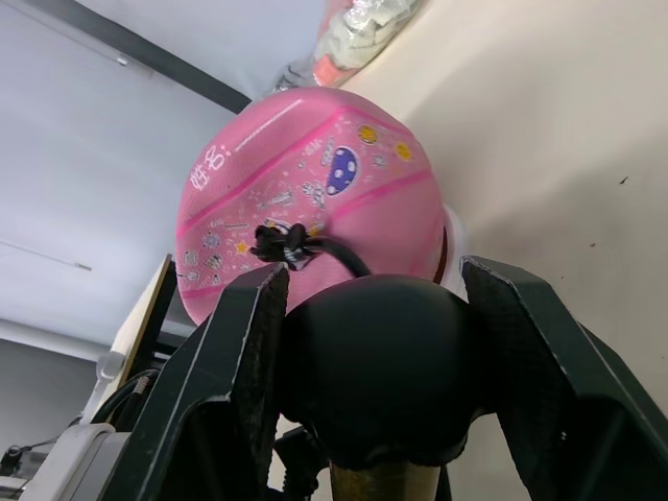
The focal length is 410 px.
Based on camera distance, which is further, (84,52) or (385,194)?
(84,52)

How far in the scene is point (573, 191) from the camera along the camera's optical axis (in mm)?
194

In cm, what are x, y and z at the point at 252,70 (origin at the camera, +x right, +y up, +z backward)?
(-18.3, 39.6, -91.2)

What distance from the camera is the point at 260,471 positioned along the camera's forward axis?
0.215 feet

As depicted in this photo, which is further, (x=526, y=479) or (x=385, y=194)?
(x=385, y=194)

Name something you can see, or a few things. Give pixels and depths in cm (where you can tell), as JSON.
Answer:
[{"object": "pink ball", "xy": [313, 197], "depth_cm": 20.4}, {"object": "needle", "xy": [284, 244]}]

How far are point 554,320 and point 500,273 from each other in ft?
0.05

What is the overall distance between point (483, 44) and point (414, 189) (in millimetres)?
199

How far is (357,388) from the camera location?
6.9cm

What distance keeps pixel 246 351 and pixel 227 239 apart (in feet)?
0.60

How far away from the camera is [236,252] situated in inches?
9.34

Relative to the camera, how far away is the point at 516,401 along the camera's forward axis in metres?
0.07

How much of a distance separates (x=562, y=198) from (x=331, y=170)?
113 millimetres

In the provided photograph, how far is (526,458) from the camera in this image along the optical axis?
68 millimetres

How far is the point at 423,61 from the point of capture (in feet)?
1.32

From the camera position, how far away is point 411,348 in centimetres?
7.2

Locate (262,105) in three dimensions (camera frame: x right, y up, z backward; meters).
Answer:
(-0.038, 0.076, -0.219)

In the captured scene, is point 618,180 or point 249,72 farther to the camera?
point 249,72
